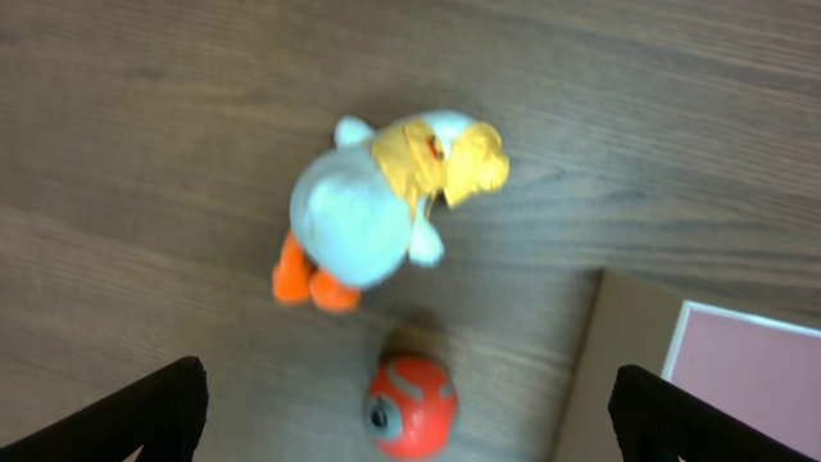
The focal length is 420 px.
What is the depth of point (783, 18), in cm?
25.7
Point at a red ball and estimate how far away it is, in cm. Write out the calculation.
Location: (412, 410)
Edge pixels: (367, 406), (457, 406)
Size in pixels = 457 - 367 = 90 px
True size ≈ 5.2 cm
Depth = focal length * true size / size in pixels = 420 * 5.2 / 90 = 24.3 cm
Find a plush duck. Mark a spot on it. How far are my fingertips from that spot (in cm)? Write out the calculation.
Where the fingertips would meet: at (408, 379), depth ≈ 9.5 cm
Plush duck: at (368, 188), depth ≈ 20.4 cm
Forward = object depth - fingertip depth = 20.4 - 9.5 = 10.9 cm
Right of the fingertips ≈ -2.0 cm
Down from the fingertips ≈ -5.5 cm
Distance = sqrt(forward^2 + right^2 + down^2) = sqrt(10.9^2 + (-2.0)^2 + (-5.5)^2) = 12.4 cm
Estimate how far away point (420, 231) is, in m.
0.232
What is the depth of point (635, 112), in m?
0.266
